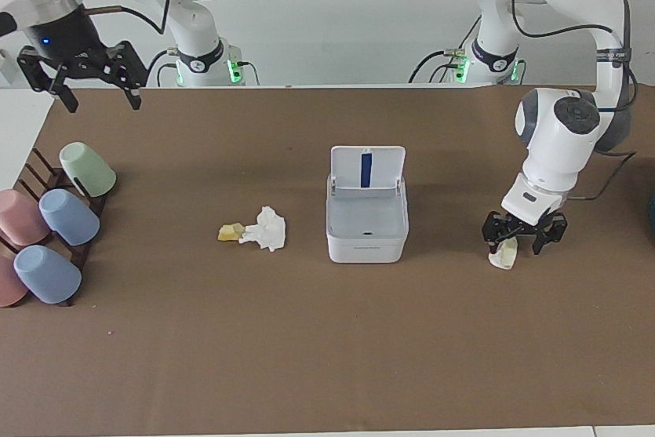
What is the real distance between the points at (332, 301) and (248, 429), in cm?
25.3
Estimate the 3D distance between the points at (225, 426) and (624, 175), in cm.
96.9
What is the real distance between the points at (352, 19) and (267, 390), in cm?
140.6
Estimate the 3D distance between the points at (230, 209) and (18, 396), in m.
0.476
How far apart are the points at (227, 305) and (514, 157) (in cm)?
70.7
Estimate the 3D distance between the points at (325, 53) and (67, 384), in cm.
146.9
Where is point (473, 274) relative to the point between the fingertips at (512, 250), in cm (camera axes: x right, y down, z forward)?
-8.1, 4.6, -1.1
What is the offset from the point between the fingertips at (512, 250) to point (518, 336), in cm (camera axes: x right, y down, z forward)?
-1.7, 14.4, -8.0
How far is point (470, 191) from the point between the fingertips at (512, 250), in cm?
16.8
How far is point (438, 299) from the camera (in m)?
0.915
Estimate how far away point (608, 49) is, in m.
0.790
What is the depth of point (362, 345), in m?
0.863
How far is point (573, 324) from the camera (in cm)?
88.8
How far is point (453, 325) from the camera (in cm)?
88.7
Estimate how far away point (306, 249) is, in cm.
97.0
